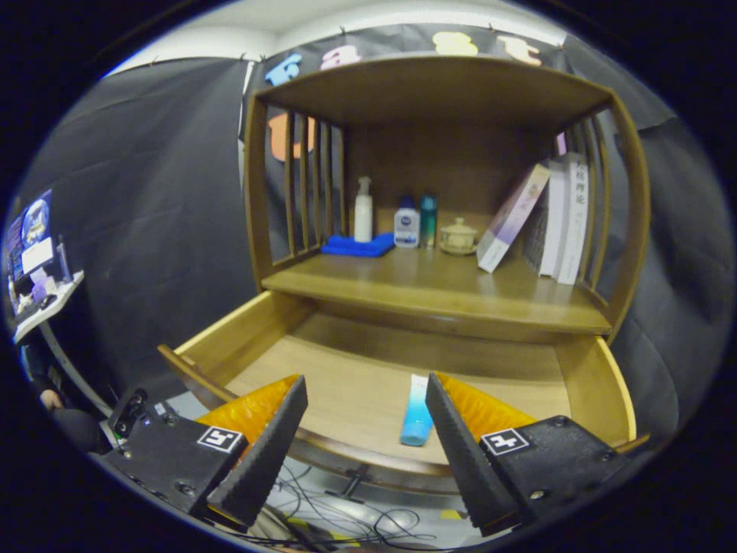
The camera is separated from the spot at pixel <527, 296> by 12 inches.
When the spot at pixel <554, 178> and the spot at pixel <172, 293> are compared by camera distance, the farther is the spot at pixel <172, 293>.
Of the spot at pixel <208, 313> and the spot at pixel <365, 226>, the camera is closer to the spot at pixel <365, 226>.
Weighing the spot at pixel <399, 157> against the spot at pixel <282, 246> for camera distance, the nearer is the spot at pixel <399, 157>.
